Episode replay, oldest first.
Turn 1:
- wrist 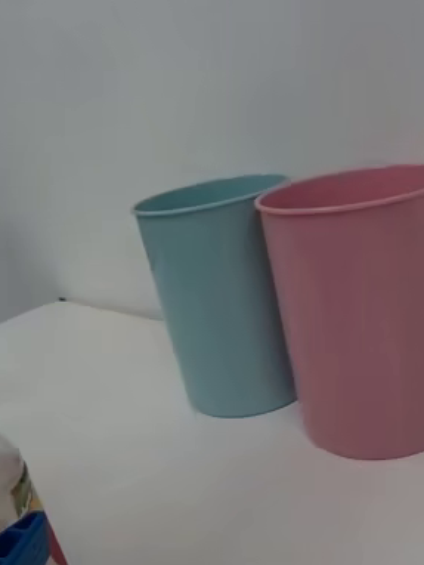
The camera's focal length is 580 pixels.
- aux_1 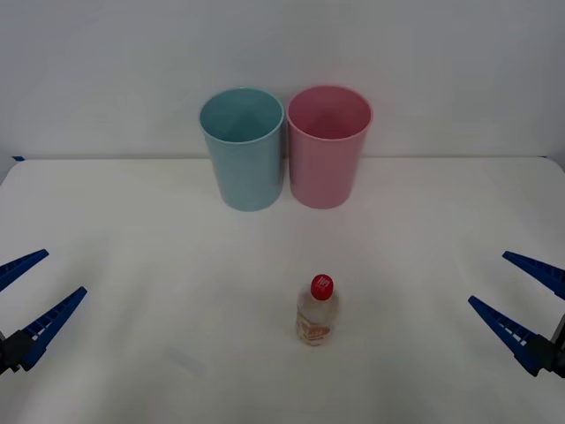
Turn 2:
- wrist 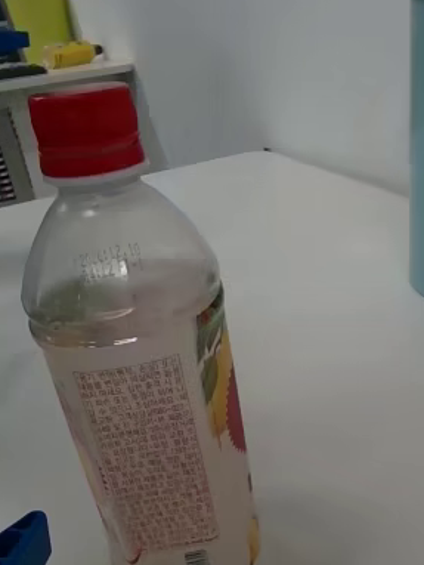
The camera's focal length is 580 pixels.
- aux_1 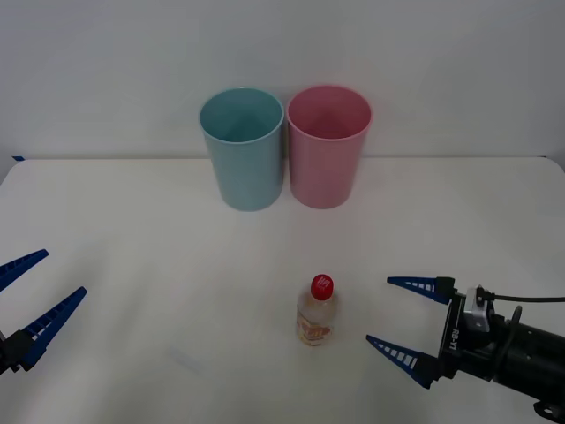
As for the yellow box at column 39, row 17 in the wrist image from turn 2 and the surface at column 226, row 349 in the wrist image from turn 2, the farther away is the yellow box at column 39, row 17 in the wrist image from turn 2.
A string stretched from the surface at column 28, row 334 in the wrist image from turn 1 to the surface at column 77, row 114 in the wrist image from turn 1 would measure 14.7 in.
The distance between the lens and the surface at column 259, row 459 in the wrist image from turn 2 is 12.7 in.
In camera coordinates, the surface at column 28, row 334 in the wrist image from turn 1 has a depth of 40.1 in.
